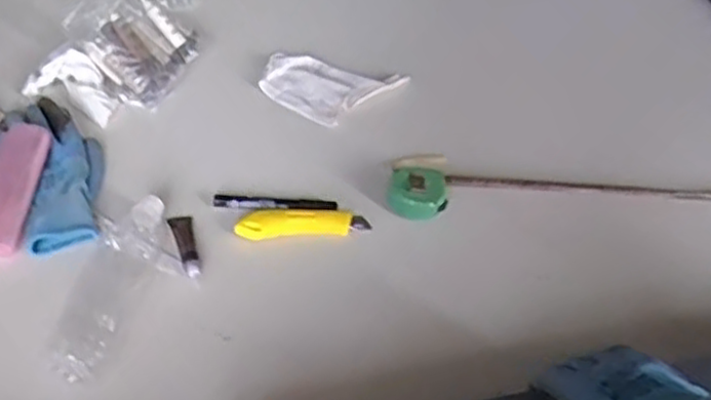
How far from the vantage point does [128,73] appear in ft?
3.085

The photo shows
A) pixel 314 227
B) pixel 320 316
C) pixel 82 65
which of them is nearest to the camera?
pixel 320 316

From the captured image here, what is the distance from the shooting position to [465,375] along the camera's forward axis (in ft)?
2.370

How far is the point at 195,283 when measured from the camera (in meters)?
0.787

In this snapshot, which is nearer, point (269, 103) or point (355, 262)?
point (355, 262)

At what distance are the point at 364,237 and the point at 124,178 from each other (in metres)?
0.297

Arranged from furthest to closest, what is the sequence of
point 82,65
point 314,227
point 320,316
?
1. point 82,65
2. point 314,227
3. point 320,316

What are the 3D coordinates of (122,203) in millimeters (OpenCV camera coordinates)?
(-272, 4, 874)

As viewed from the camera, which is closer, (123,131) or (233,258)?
(233,258)

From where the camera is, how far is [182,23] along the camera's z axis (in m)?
1.036

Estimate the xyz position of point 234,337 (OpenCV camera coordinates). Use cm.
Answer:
(-12.1, 13.8, 76.2)

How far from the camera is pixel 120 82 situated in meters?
0.955

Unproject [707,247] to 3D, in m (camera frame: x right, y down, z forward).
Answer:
(0.465, 0.063, 1.055)

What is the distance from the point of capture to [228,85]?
1.013m

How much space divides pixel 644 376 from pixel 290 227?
0.386 m

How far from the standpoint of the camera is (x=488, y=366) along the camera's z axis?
0.722 m

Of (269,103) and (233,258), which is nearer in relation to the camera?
(233,258)

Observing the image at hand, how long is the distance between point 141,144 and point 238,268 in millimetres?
229

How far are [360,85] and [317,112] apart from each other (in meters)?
0.078

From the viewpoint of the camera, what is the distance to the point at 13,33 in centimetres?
100.2

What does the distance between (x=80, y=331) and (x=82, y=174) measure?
20.8 cm

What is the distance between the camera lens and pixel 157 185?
2.916ft

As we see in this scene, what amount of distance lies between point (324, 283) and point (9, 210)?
341 mm
